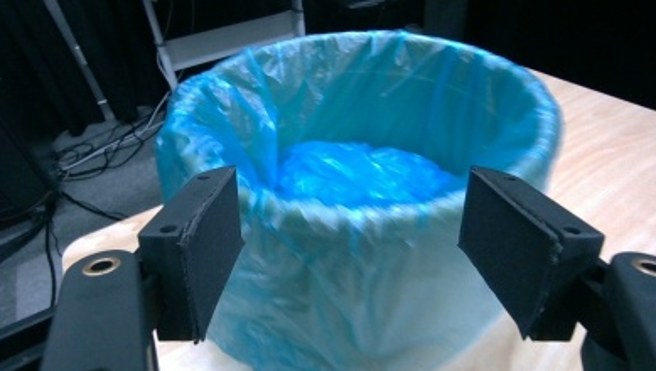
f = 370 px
**What's the depth of the surface at column 120, row 103 in this frame? Report lengths in millimeters. Roughly is fine. Don't use digits.**
one thousand eight hundred fifty-eight millimetres

**distance from camera to the blue-lined bin at column 363, row 238? Report lengths in millimeters. Roughly is fine. Don't use digits.**
one hundred forty-seven millimetres

**If I'm looking through this camera, how far away is the surface at column 238, row 21? Report lengths in millimeters. Roughly is fine. Don't use digits.**
two thousand twenty-nine millimetres

